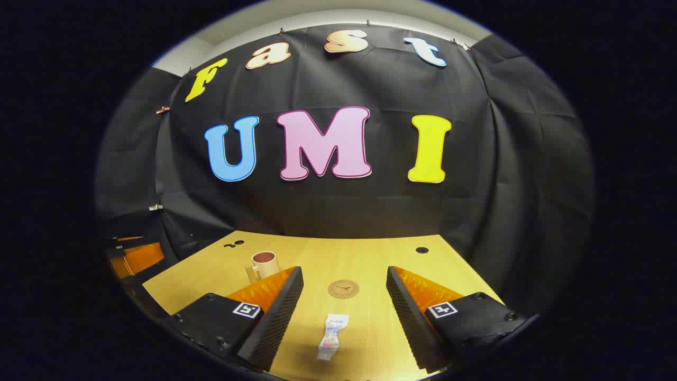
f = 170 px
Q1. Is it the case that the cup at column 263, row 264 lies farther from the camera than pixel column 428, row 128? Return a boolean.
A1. false

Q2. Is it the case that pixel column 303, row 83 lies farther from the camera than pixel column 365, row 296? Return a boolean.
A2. true

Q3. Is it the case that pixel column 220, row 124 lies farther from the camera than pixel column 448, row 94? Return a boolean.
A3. true

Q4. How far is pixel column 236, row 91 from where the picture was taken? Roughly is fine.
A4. Approximately 0.55 metres.

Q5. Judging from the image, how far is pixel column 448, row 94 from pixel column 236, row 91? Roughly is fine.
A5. That's roughly 0.96 metres.

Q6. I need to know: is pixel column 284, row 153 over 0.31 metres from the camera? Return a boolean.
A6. true

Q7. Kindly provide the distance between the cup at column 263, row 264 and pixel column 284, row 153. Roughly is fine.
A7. 0.48 metres or so.

